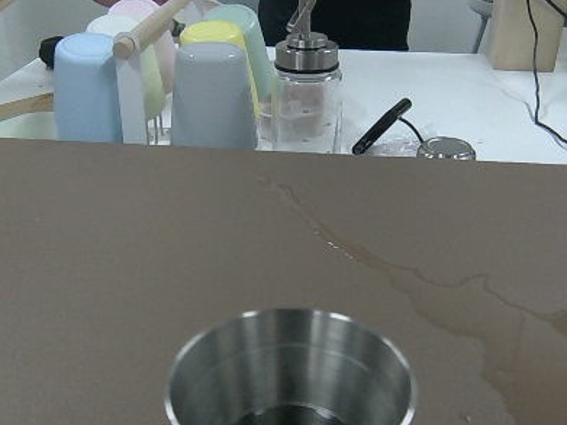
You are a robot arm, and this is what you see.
Going by depth from the camera, is the spot at pixel (554,348) the nearer one relative to the spot at pixel (460,231)?
1) No
2) Yes
2) Yes
Report the point-to-point distance between the spot at pixel (460,231) and the spot at pixel (202,13).
1) 62cm
2) 30cm
3) 20cm
4) 43cm
4) 43cm
Let me know the depth of the spot at pixel (148,70).
1) 63cm
2) 36cm
1) 63cm
Guess how far the spot at pixel (5,370) is from the lens.
1) 30cm
2) 45cm
1) 30cm
between the spot at pixel (509,345) and the spot at pixel (119,22) which is further from camera
1) the spot at pixel (509,345)
2) the spot at pixel (119,22)
2) the spot at pixel (119,22)
Camera-to-spot at pixel (202,13) range?
1) 151cm
2) 315cm
3) 72cm
3) 72cm
